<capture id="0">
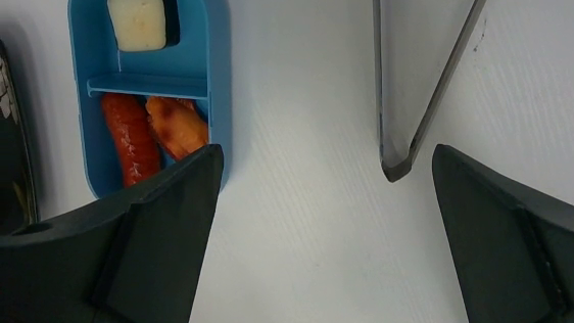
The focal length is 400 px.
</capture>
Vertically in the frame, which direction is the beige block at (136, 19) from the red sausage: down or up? up
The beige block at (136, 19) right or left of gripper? left
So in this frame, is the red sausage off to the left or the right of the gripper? left
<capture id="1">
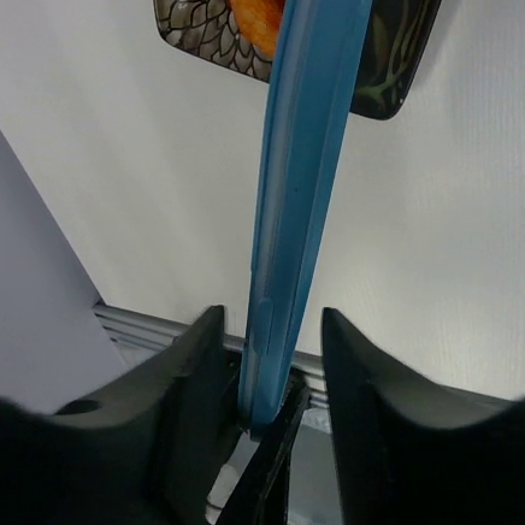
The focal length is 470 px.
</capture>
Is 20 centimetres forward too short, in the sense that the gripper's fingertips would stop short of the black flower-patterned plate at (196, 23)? yes
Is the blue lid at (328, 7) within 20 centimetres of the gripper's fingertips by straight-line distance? yes
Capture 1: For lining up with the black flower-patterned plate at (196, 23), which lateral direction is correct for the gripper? left
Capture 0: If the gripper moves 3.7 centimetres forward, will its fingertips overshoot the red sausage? no
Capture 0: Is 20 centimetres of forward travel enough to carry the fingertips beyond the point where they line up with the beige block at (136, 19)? yes
